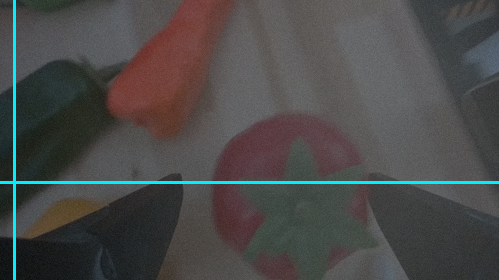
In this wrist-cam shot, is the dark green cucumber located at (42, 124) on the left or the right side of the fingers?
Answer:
left
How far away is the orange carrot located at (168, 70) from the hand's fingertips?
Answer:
7.4 centimeters
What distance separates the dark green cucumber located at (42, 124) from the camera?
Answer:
12.0 centimeters
